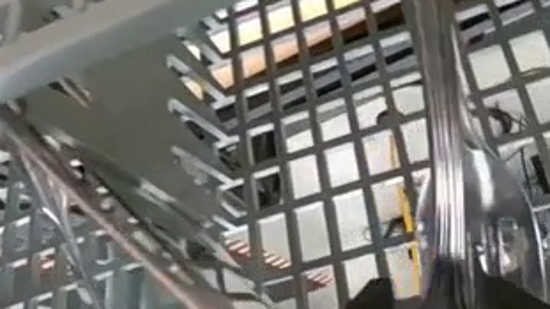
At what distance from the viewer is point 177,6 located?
0.293 feet

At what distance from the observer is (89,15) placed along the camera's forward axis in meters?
0.096

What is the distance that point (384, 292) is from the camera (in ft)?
0.305

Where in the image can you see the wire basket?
(128, 22)

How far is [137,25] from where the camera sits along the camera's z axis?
9.2cm

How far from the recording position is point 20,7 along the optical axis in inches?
4.20
